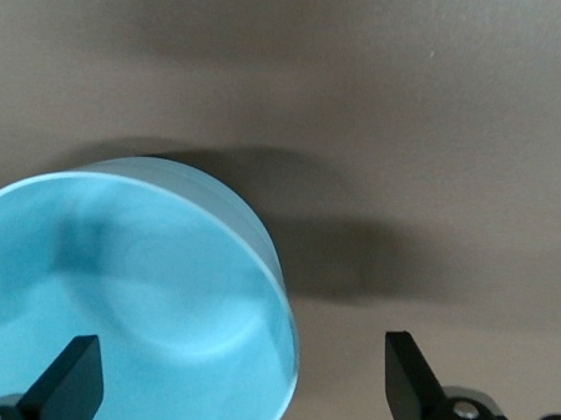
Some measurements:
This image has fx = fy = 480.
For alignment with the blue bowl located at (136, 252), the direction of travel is left.
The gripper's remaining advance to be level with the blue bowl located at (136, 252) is 39 millimeters.
